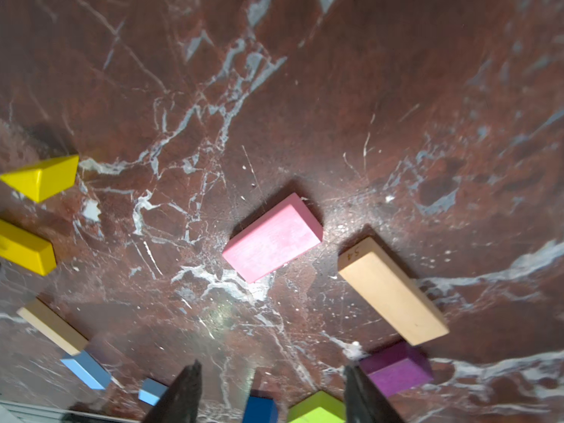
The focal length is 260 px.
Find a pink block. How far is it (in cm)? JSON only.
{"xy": [287, 230], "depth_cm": 15.1}
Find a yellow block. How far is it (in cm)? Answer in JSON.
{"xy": [8, 241], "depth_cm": 22.7}
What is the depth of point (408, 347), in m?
0.190
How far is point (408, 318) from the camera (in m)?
0.163
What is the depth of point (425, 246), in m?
0.153
